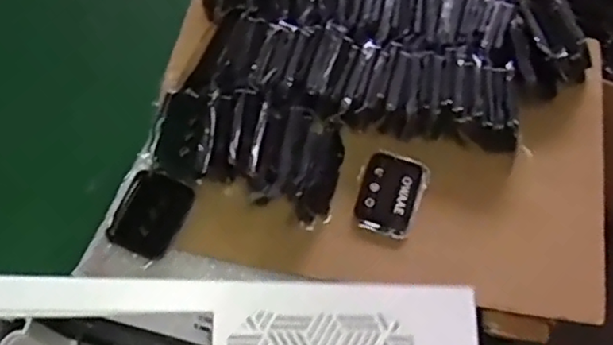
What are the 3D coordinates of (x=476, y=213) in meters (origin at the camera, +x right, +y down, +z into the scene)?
(0.189, 0.045, 0.706)

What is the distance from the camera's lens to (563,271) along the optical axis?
69.3 centimetres

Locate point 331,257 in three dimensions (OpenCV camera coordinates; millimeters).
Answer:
(27, 93, 692)

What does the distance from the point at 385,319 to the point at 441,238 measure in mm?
282

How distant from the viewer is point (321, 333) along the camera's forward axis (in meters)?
0.421

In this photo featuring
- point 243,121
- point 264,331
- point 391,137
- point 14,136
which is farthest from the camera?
point 14,136

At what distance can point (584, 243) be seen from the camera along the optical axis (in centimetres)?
69.8

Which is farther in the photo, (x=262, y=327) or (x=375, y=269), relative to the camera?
(x=375, y=269)

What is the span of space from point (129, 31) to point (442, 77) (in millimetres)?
419

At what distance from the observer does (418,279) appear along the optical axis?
2.254 feet

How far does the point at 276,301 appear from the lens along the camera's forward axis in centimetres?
42.0

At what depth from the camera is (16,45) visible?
814 millimetres

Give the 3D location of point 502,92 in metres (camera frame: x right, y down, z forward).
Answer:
(0.210, -0.086, 0.683)

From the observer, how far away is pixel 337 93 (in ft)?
2.218

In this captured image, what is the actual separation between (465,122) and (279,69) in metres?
0.205

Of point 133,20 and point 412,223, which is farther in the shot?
point 133,20

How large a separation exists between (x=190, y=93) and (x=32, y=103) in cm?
27.0

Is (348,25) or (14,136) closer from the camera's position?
(348,25)

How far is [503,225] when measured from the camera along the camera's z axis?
2.318 feet

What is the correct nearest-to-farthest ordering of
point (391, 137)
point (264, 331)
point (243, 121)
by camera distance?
point (264, 331) < point (243, 121) < point (391, 137)

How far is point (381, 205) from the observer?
682 mm

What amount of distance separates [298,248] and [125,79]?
1.126 ft

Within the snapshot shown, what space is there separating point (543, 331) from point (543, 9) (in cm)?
35.4
